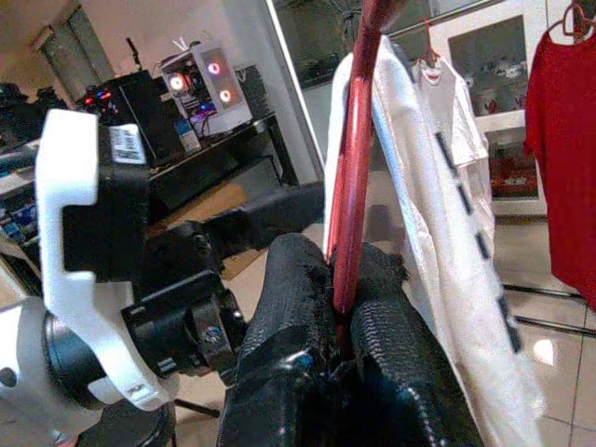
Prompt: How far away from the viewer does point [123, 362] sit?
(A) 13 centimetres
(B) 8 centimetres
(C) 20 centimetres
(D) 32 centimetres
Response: (A) 13 centimetres

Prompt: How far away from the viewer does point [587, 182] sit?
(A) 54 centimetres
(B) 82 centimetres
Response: (B) 82 centimetres

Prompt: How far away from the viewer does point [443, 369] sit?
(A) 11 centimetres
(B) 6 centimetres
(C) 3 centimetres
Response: (B) 6 centimetres

